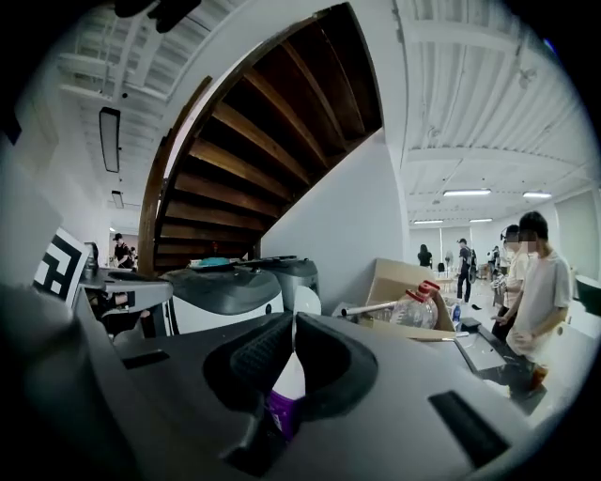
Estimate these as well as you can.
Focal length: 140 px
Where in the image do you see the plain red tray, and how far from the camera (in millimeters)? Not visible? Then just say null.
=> null
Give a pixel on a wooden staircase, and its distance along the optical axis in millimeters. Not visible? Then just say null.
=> (254, 122), 798 mm
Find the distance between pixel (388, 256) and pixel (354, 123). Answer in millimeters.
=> 1323 mm
